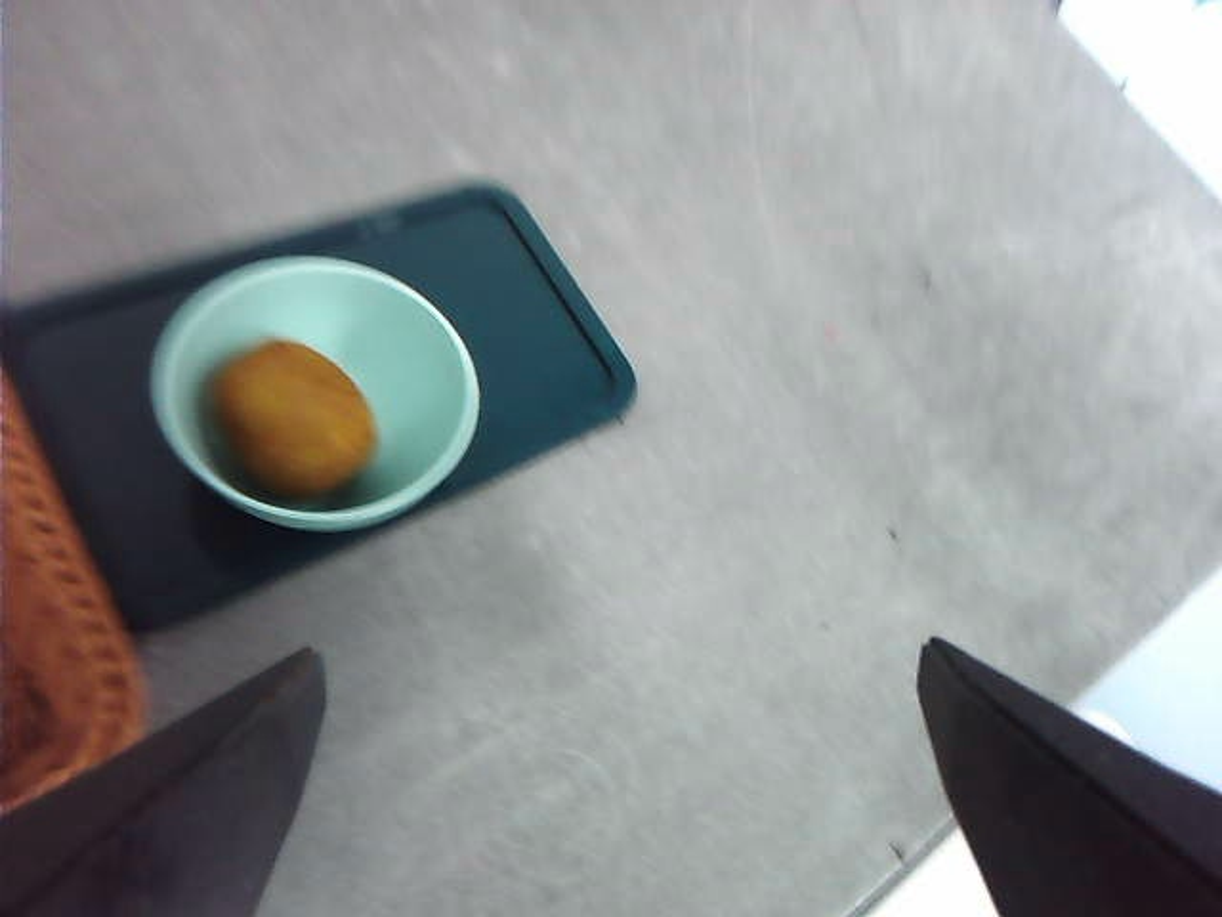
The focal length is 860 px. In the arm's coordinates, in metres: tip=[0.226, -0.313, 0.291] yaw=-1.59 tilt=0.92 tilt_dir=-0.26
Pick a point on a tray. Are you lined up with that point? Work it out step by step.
Tray: at (176, 553)
Spot straight below the gripper: (430, 859)
Gap right in the picture ≈ -0.117 m
Gap up in the picture ≈ 0.112 m
Picture right, in the arm's axes = (cos(yaw), sin(yaw)) = (cos(-1.59), sin(-1.59)) = (-0.019, -1.000)
Picture up, in the arm's axes = (-sin(yaw), cos(yaw)) = (1.000, -0.019)
Move = gap right × picture right + gap up × picture up = -0.117 × (-0.019, -1.000) + 0.112 × (1.000, -0.019) = (0.114, 0.115) m
New position = tip + move = (0.226, -0.313) + (0.114, 0.115) = (0.340, -0.198) m
Distance to move = √(0.114² + 0.115²) = 0.162 m
Lined up (within 0.02 m)? 0.162 ≥ 0.02, so no
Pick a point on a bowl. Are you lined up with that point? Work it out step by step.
Bowl: at (337, 306)
Spot straight below the gripper: (430, 859)
Gap right in the picture ≈ -0.071 m
Gap up in the picture ≈ 0.220 m
Picture right, in the arm's axes = (cos(yaw), sin(yaw)) = (cos(-1.59), sin(-1.59)) = (-0.019, -1.000)
Picture up, in the arm's axes = (-sin(yaw), cos(yaw)) = (1.000, -0.019)
Move = gap right × picture right + gap up × picture up = -0.071 × (-0.019, -1.000) + 0.220 × (1.000, -0.019) = (0.221, 0.067) m
New position = tip + move = (0.226, -0.313) + (0.221, 0.067) = (0.447, -0.246) m
Distance to move = √(0.221² + 0.067²) = 0.231 m
Lined up (within 0.02 m)? 0.231 ≥ 0.02, so no
